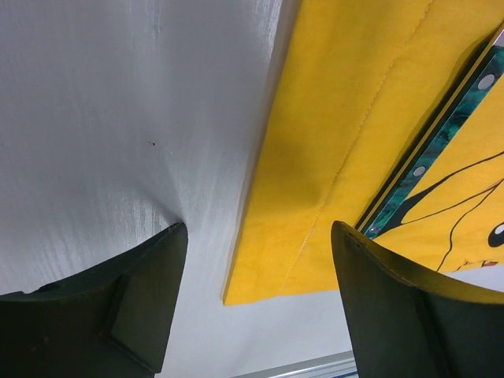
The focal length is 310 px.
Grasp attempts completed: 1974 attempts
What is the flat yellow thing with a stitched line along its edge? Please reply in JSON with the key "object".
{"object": "a piece of cloth"}
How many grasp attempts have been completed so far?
1974 attempts
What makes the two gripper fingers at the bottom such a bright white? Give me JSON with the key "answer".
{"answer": "The gripper fingers aren't bright white; they are dark, nearly black."}
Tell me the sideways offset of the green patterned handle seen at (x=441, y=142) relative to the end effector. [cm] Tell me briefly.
8.3 centimetres right, more or less.
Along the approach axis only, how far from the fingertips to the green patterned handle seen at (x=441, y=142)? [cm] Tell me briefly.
The green patterned handle seen at (x=441, y=142) is 2.5 centimetres ahead.
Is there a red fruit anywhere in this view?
No, there isn't.
